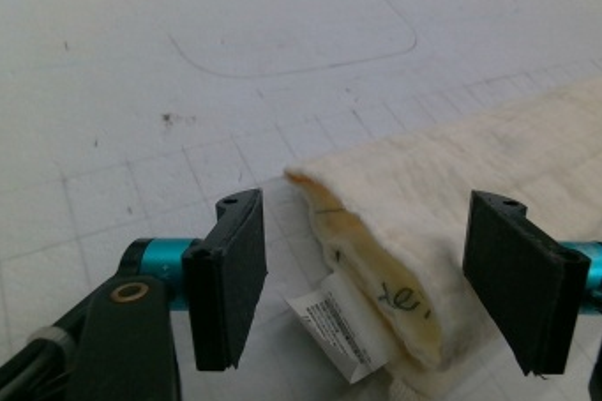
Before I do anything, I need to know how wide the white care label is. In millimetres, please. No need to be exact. 19 millimetres.
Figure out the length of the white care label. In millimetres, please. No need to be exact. 27 millimetres.
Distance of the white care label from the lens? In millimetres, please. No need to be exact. 113 millimetres.
